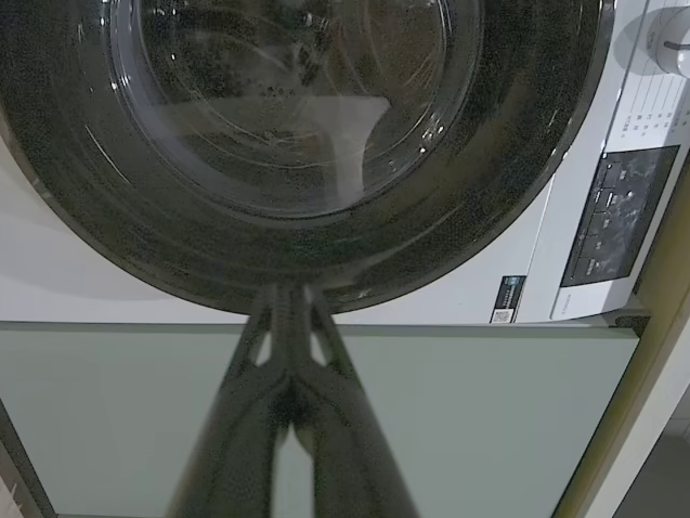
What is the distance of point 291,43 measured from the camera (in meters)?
0.42

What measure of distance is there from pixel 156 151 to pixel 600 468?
0.65 meters

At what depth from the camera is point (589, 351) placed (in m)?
0.62

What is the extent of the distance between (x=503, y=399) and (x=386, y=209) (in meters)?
0.30

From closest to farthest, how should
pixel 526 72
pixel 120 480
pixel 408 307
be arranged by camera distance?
1. pixel 526 72
2. pixel 408 307
3. pixel 120 480

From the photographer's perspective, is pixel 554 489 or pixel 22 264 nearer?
pixel 22 264

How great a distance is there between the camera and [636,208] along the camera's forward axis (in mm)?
528

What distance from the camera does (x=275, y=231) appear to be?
0.48 meters

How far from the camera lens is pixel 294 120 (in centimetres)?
45.7

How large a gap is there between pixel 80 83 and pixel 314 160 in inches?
8.03

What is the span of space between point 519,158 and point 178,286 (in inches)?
12.44

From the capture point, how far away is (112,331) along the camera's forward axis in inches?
22.56

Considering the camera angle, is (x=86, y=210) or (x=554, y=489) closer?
(x=86, y=210)

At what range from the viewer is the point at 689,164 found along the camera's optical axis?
522mm

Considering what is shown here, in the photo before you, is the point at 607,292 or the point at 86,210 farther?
the point at 607,292

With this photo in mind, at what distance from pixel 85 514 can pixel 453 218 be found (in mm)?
749

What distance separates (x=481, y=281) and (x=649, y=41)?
0.25 meters

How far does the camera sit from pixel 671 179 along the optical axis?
1.692 feet

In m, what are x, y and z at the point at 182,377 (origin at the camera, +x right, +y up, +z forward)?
(-0.190, -0.139, 0.617)

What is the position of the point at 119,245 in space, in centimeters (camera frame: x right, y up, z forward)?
(-20.0, 1.1, 45.5)

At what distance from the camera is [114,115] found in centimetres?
41.5

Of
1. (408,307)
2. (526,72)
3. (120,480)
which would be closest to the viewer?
(526,72)

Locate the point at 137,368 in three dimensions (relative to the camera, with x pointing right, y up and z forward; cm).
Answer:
(-24.2, -12.9, 60.8)
